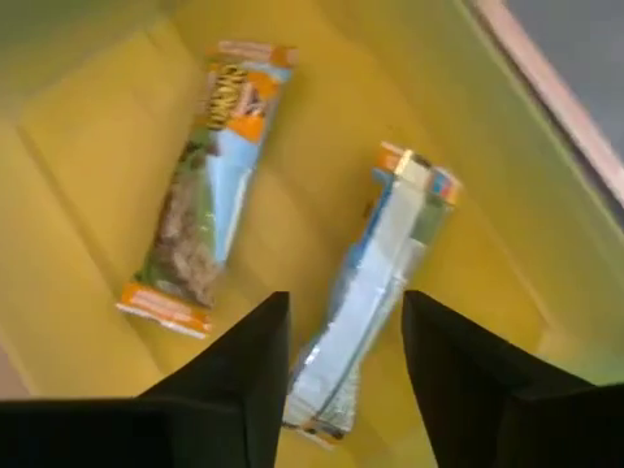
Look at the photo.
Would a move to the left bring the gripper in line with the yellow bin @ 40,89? Yes.
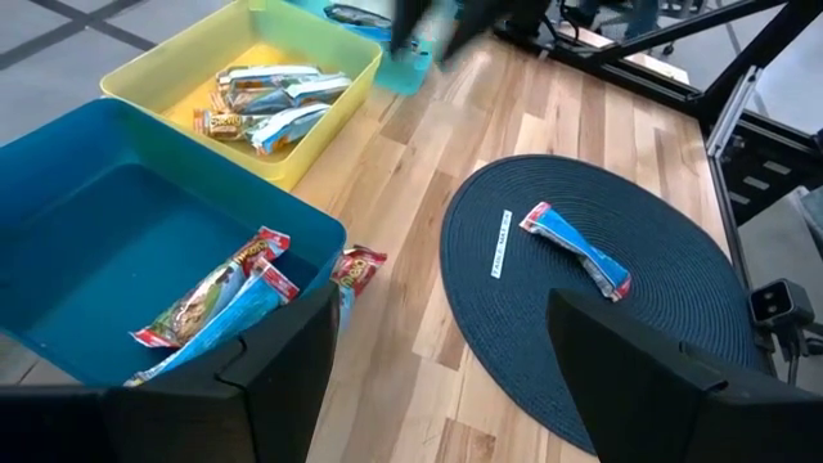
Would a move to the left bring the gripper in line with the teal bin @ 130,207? Yes.
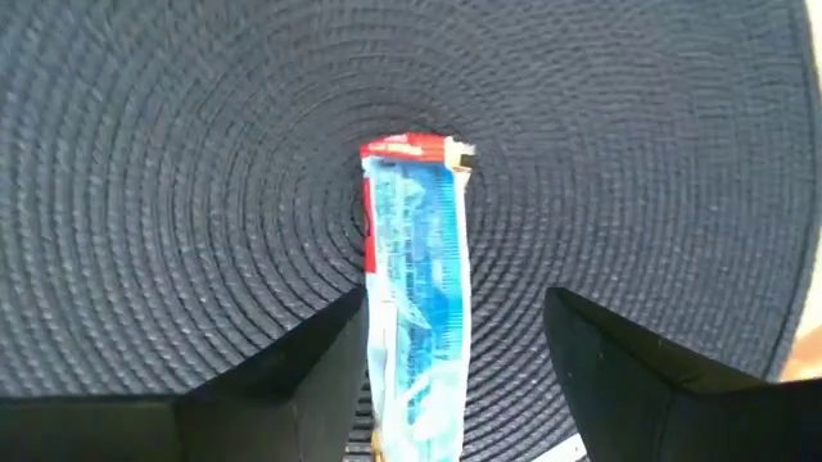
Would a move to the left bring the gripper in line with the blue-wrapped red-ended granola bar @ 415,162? Yes.
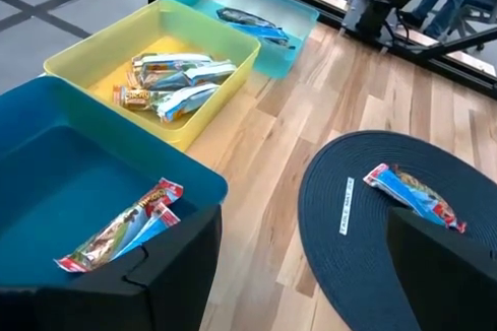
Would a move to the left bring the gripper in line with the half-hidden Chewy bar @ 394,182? No.
